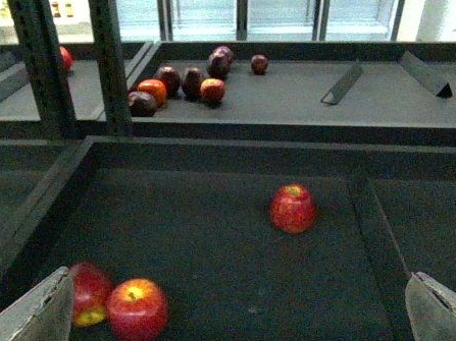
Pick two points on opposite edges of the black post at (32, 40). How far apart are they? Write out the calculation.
True size: about 7.2 cm
Edges: (20, 44), (56, 35)
Size in pixels = sqrt((56 - 20)^2 + (44 - 35)^2) = 37 px
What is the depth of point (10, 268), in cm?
58.7
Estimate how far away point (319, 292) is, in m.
0.62
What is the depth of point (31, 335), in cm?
7.8
